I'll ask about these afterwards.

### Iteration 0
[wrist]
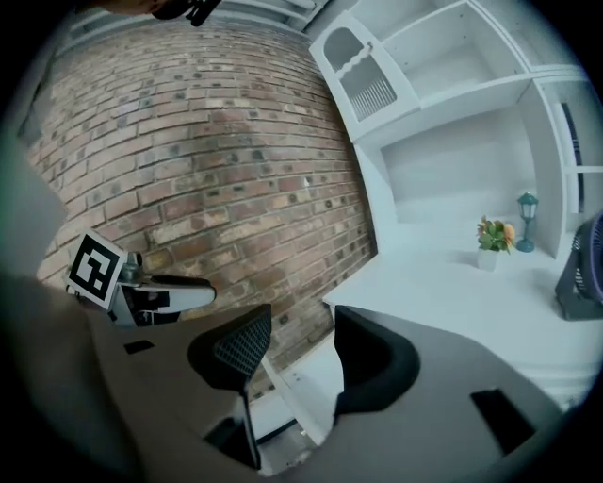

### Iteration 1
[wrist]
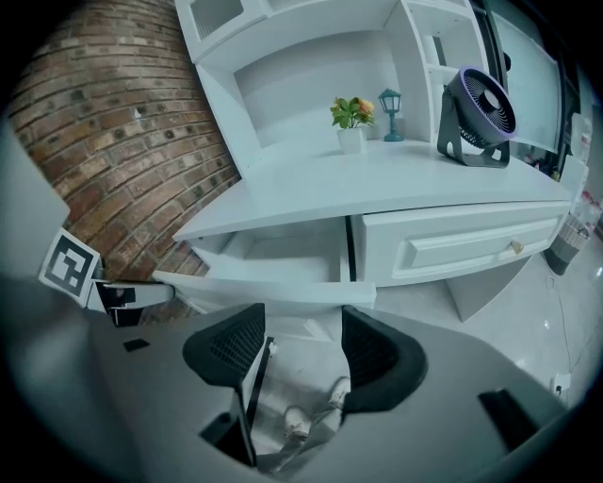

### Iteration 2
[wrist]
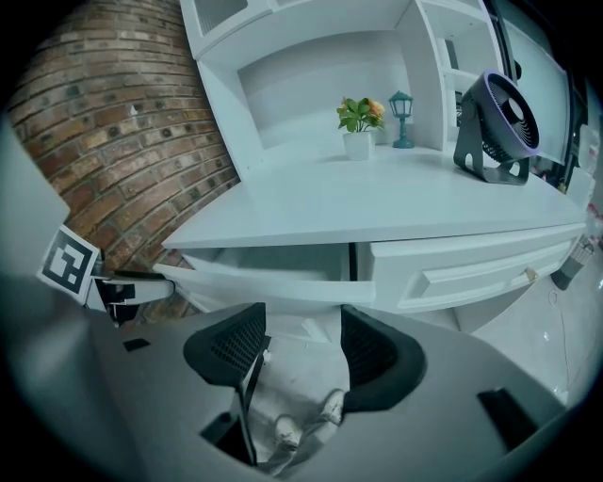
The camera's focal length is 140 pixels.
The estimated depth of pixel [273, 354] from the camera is 622 mm.
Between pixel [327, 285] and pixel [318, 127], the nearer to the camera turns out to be pixel [327, 285].
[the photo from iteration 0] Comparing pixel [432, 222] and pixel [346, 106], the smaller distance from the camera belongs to pixel [346, 106].
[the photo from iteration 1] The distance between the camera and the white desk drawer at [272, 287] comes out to 112 mm.
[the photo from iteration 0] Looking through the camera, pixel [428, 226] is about 560 mm away.
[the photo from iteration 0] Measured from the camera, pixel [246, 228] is 425 mm away.
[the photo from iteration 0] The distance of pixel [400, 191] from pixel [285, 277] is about 760 mm.
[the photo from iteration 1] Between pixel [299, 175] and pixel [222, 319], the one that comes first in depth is pixel [222, 319].
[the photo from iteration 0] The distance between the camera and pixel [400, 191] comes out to 697 mm.
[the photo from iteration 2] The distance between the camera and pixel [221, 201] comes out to 340 mm.
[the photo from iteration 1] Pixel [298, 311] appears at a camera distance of 111 mm.
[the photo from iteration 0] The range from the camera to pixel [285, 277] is 494 mm.
